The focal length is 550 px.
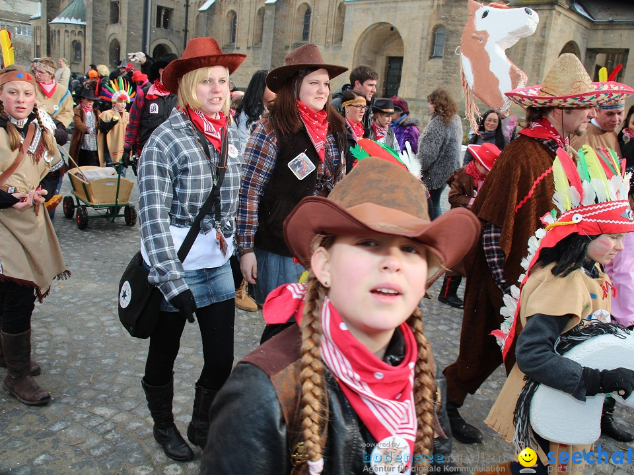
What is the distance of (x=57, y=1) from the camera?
58.3 metres

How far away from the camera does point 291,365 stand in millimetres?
1486

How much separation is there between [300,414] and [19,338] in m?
2.82

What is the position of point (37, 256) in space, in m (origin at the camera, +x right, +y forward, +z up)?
(-1.85, 3.64, -0.13)

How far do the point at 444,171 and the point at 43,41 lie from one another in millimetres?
62151

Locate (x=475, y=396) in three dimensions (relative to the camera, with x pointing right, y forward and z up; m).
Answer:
(1.20, 4.18, -1.20)

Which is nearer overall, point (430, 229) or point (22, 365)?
point (430, 229)

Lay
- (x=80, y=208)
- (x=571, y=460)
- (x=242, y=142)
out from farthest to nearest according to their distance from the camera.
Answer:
(x=80, y=208) > (x=242, y=142) > (x=571, y=460)

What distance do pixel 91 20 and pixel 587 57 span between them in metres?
44.1

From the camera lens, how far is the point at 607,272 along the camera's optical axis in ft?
13.6

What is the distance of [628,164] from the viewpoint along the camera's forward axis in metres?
6.71

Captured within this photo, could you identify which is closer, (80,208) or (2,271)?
(2,271)

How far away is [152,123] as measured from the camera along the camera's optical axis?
7293 millimetres

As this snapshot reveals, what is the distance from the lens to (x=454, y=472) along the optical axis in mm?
1878

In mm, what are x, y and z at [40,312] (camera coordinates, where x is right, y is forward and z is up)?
(-2476, 4932, -671)

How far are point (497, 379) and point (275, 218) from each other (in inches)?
95.1

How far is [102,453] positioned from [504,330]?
7.67ft

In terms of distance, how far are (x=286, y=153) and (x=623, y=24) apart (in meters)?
28.4

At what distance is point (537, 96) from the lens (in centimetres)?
343

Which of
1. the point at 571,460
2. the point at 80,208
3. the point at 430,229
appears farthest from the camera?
the point at 80,208

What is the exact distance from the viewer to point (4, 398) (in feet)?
11.6

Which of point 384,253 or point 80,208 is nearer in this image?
point 384,253

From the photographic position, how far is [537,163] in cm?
333
